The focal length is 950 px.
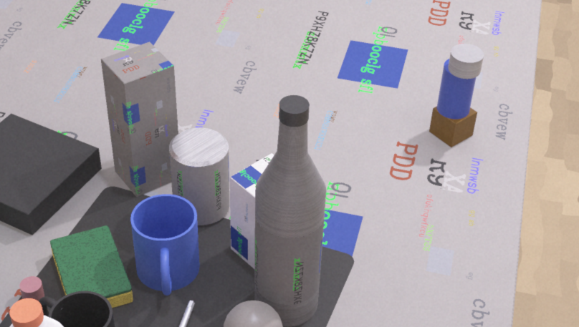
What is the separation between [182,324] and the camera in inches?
42.72

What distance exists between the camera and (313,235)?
102.0 centimetres

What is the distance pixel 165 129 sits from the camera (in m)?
1.22

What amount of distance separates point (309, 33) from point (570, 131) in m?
1.38

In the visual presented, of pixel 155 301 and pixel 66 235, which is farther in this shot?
pixel 66 235

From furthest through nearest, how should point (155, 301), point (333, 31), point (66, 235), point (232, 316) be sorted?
1. point (333, 31)
2. point (66, 235)
3. point (155, 301)
4. point (232, 316)

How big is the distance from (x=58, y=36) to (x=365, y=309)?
727 mm

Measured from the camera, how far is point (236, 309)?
1048 mm

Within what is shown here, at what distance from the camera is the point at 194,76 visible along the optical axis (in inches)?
57.78

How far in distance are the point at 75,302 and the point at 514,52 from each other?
853mm

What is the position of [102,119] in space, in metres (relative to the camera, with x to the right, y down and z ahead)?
(-0.272, -0.064, 1.383)

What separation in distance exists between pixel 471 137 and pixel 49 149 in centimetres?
59.6

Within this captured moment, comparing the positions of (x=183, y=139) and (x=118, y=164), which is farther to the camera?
(x=118, y=164)

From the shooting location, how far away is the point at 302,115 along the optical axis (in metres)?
0.93

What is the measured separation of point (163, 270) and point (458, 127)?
1.628 ft

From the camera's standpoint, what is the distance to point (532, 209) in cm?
245.9

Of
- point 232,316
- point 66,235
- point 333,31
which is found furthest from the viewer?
point 333,31

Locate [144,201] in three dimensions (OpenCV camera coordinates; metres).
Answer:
(-0.173, 0.045, 1.132)

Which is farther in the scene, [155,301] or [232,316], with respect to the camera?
[155,301]

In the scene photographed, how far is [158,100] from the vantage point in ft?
3.89

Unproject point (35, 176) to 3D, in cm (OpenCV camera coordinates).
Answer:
(-33.0, 1.7, 123.3)

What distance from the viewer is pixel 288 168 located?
3.179 feet

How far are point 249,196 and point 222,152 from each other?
9.5cm
